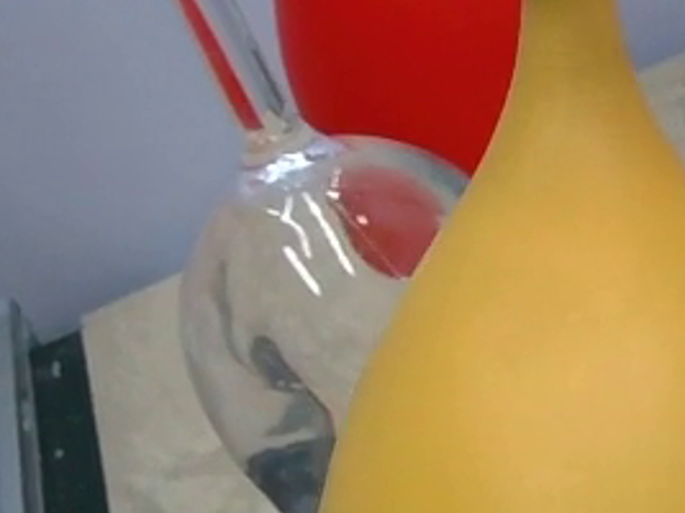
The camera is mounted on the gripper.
the spot at x=314, y=185 range from camera: 20.0cm
depth reading for the spot at x=378, y=50: 27.6cm
the spot at x=304, y=98 depth from viewpoint: 29.7cm
closer to camera (the spot at x=91, y=365 vs the spot at x=270, y=357): The spot at x=270, y=357
